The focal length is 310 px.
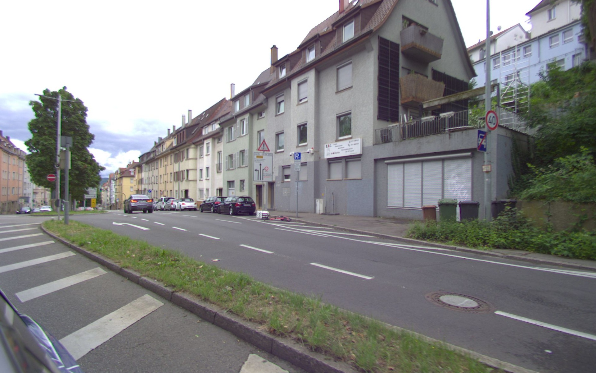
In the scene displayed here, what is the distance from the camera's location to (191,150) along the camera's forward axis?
144ft

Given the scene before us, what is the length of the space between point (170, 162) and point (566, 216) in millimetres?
54822

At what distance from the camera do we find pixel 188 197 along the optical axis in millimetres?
44073

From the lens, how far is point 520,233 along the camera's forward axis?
307 inches

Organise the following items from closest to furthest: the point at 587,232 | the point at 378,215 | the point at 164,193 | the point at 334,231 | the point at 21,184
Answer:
1. the point at 587,232
2. the point at 334,231
3. the point at 378,215
4. the point at 164,193
5. the point at 21,184

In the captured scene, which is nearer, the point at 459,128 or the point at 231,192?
the point at 459,128

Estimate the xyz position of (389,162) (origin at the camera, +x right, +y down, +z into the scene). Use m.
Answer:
(4.97, -1.17, 16.00)

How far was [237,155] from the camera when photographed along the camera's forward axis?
3120 cm

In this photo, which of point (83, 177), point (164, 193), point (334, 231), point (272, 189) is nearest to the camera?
point (334, 231)

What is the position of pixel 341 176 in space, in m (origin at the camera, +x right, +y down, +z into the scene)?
(3.00, -0.55, 19.10)

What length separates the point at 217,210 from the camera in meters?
25.2

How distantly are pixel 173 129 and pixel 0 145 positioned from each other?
30.7m

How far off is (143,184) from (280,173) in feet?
202

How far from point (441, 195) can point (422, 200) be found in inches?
38.6

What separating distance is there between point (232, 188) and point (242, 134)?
612 cm

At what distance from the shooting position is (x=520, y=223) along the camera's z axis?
8127 mm

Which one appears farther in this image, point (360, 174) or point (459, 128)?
point (360, 174)

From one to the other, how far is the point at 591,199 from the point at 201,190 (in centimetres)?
3971

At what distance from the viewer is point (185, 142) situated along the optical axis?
46248 mm

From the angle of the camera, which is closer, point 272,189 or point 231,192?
point 272,189

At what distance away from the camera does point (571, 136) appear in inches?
442

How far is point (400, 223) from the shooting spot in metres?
14.1

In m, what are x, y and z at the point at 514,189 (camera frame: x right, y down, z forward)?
(8.88, 0.17, 12.42)
